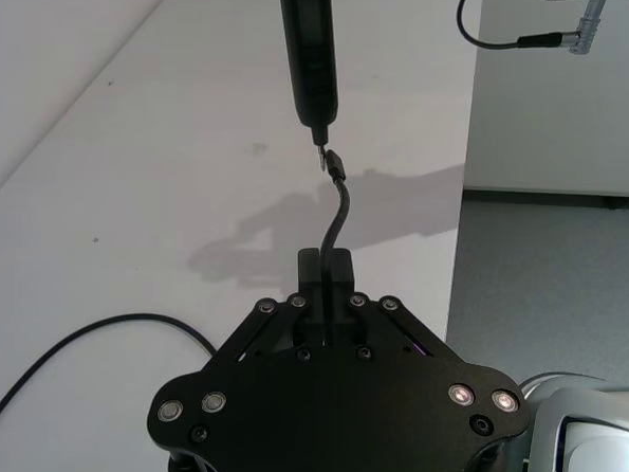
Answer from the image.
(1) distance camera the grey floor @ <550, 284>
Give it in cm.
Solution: 116.0
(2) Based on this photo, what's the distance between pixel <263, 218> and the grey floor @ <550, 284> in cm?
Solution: 105.8
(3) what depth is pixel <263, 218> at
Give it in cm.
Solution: 38.5
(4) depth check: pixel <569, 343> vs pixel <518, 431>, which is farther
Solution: pixel <569, 343>
